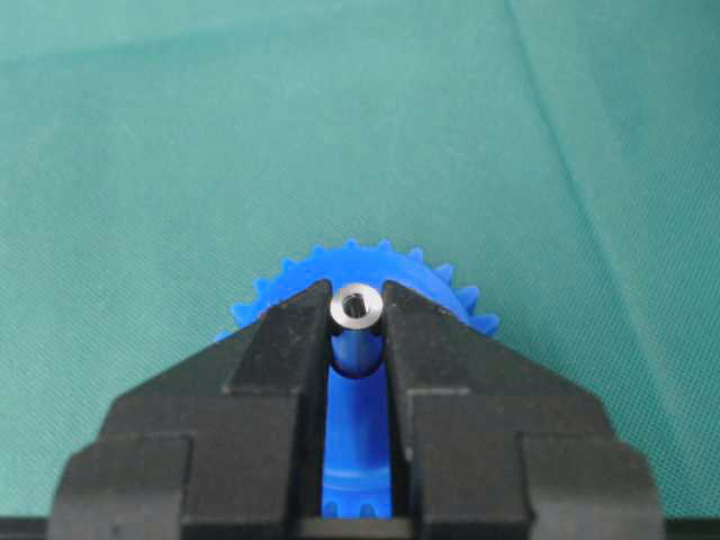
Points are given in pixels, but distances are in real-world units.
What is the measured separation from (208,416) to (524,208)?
17.8 centimetres

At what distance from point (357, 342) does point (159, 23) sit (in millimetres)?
207

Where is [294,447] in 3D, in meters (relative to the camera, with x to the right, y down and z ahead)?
(-0.007, 0.020, 0.088)

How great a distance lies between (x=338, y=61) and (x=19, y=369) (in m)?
0.157

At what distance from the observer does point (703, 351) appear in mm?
218

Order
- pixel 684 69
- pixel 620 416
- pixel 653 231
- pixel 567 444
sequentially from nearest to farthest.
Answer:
1. pixel 567 444
2. pixel 620 416
3. pixel 653 231
4. pixel 684 69

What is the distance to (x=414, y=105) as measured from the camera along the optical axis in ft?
0.879

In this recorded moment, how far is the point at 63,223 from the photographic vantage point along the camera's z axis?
0.827ft

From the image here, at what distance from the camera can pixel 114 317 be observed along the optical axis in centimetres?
23.4

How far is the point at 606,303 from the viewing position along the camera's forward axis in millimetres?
227

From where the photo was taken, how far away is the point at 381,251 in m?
0.190

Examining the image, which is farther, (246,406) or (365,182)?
(365,182)

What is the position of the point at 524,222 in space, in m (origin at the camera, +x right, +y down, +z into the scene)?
(0.056, -0.019, 0.242)

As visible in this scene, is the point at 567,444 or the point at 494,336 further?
the point at 494,336

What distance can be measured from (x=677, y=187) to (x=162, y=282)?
17.5 cm

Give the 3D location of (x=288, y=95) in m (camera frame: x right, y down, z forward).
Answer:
(-0.025, -0.069, 0.273)

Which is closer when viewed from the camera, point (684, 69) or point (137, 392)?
point (137, 392)

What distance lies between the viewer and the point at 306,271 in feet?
0.618

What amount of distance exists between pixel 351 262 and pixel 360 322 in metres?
0.052

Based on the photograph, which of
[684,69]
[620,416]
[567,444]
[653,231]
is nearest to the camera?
[567,444]

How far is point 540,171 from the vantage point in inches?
9.90

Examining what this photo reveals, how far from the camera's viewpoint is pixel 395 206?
24.8 cm

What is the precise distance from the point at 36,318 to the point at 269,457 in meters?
0.179
